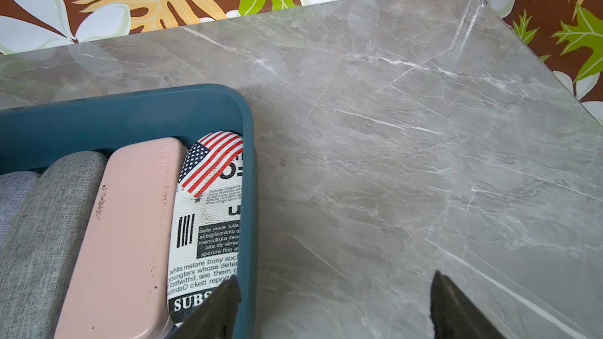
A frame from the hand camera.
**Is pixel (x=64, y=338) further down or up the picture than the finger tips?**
down

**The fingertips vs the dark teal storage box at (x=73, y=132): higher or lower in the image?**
lower

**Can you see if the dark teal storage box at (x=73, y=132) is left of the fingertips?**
yes

